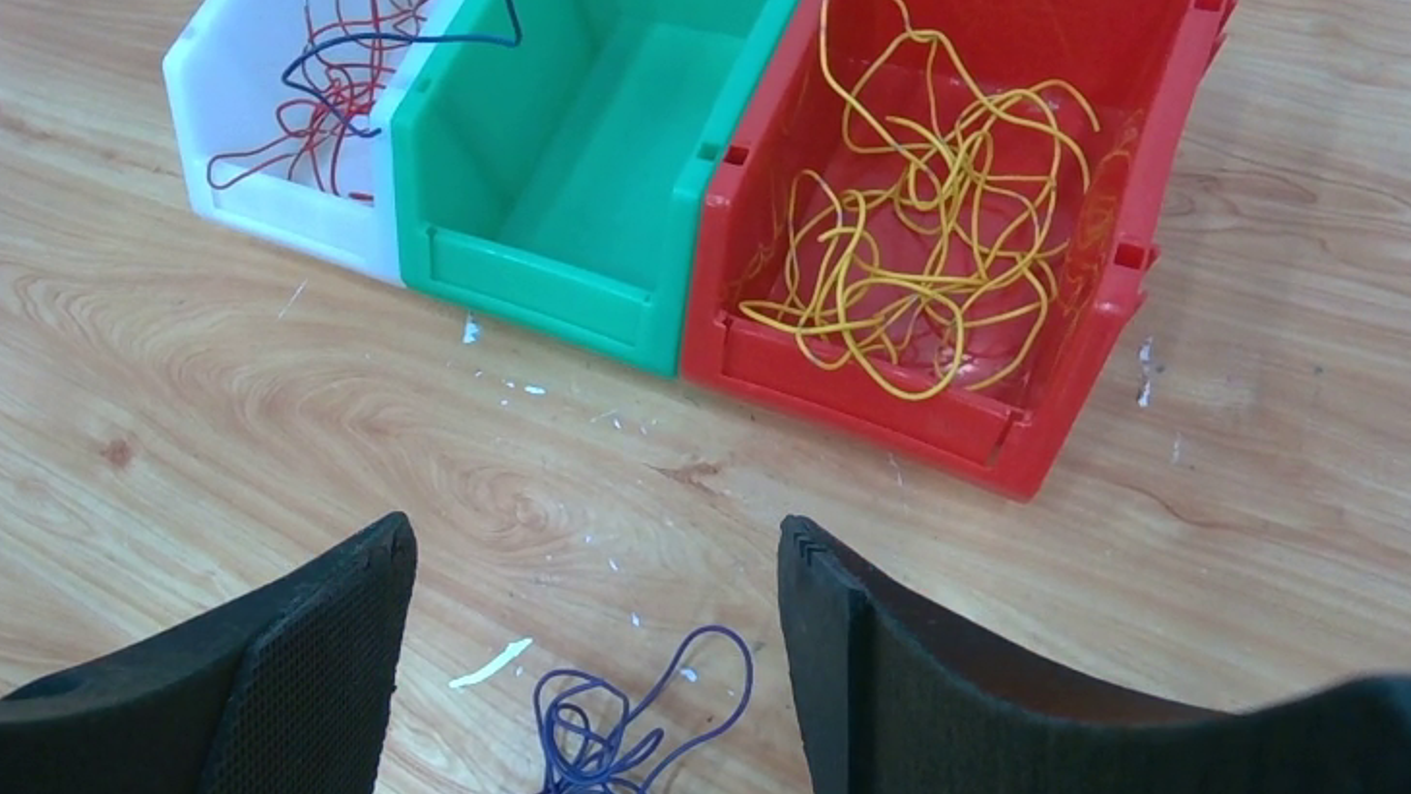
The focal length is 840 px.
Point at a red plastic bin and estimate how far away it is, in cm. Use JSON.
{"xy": [1102, 28], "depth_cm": 28.4}
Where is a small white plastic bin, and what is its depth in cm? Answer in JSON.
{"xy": [231, 55], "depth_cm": 34.8}
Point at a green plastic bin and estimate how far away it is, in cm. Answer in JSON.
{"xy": [562, 134], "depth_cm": 37.2}
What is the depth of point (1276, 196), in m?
0.293
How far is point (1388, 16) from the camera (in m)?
0.307
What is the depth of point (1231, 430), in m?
0.270
